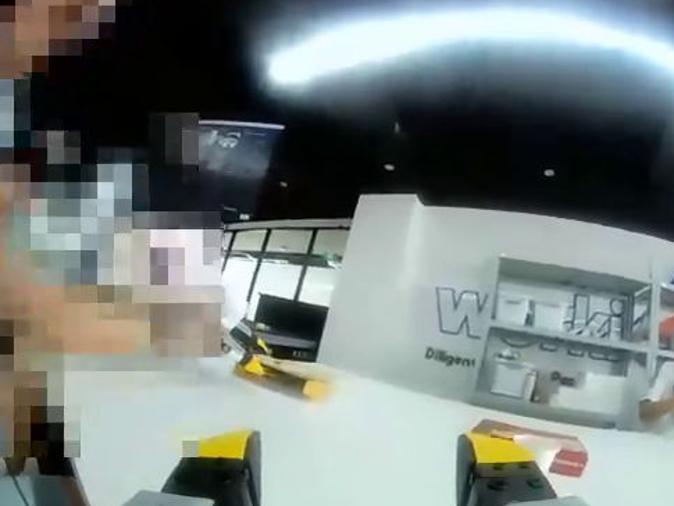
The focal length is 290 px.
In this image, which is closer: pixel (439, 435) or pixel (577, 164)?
That's pixel (439, 435).

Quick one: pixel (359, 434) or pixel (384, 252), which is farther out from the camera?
That would be pixel (384, 252).

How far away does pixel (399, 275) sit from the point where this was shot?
It's about 285 centimetres away.

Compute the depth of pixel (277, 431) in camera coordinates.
Roughly 37 centimetres from the viewpoint.

